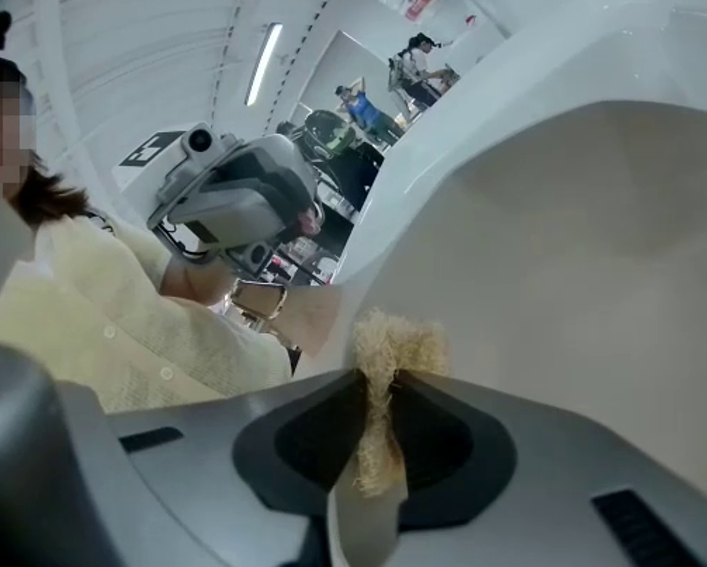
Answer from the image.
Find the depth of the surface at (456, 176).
About 11.9 centimeters.
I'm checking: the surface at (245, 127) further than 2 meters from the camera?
yes
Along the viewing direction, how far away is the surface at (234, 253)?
The surface at (234, 253) sits about 17.5 centimeters away.
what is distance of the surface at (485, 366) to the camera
It's about 11.7 centimeters away.
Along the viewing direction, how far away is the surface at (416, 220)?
The depth is 12.6 centimeters.
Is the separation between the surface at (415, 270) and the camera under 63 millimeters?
no
